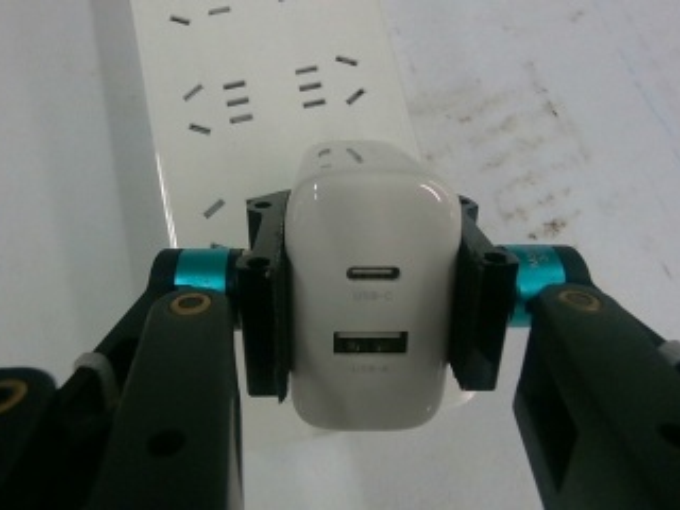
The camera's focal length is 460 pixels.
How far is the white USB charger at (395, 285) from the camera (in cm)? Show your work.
Actual size ≈ 3.2 cm
Endpoints: (292, 285), (453, 285)
Size in pixels = 453 - 292 = 161 px
Distance from the camera = focal length · actual size / size in pixels = 460 · 3.2 / 161 = 9.1 cm
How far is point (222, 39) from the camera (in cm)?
16.1
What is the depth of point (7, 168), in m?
0.184
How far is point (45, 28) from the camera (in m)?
0.195
